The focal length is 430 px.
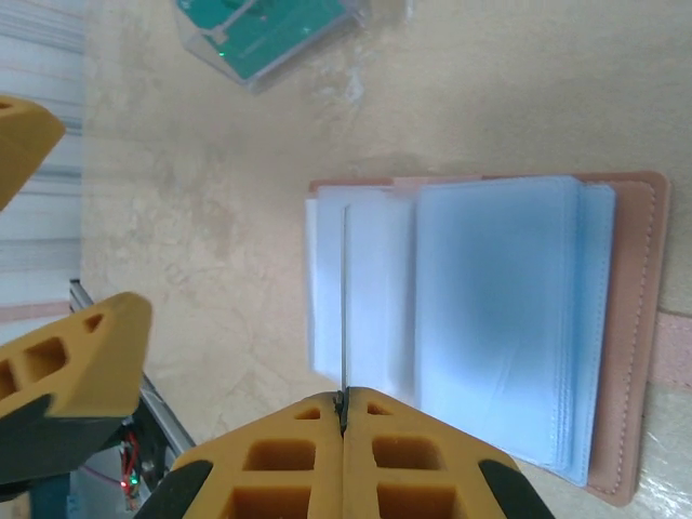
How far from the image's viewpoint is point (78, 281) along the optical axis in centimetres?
71.2

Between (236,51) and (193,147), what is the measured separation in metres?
0.119

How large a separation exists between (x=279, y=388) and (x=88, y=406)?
163 millimetres

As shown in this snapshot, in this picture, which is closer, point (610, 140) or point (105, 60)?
point (610, 140)

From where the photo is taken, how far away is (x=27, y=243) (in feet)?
2.130

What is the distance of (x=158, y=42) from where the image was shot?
0.385m

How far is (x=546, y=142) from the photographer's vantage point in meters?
0.147

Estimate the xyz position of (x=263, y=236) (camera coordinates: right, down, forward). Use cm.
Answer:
(-5.2, -1.3, 27.8)

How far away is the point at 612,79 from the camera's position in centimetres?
13.2

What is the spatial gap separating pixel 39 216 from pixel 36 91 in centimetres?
18.3

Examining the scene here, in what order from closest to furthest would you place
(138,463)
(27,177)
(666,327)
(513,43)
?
(666,327) → (513,43) → (27,177) → (138,463)

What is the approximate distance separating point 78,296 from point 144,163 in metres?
0.362

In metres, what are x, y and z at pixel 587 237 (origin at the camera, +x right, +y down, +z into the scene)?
(0.075, -0.006, 0.129)

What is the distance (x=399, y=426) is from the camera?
0.242 feet

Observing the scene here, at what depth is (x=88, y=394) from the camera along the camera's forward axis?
12.0 cm

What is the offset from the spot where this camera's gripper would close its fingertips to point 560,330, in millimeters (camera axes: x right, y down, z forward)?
(69, -10, 43)

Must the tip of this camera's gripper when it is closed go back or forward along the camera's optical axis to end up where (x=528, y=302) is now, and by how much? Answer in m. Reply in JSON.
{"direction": "forward", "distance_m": 0.049}

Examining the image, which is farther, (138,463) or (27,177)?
(138,463)

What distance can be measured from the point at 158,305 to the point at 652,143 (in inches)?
16.28

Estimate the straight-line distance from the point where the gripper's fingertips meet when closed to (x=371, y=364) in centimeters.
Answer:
10.6

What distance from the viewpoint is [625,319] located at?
0.131m

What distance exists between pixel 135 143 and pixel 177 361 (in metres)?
0.230

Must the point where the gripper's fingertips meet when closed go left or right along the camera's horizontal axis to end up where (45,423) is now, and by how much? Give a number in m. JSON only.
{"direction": "left", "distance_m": 0.080}

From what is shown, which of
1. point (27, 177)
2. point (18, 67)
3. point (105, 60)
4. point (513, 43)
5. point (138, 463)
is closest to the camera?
point (513, 43)

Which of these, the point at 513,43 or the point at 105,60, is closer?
the point at 513,43

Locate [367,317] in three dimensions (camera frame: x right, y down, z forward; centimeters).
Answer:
(1.1, 2.8, 19.7)

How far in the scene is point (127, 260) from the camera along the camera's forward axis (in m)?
0.484
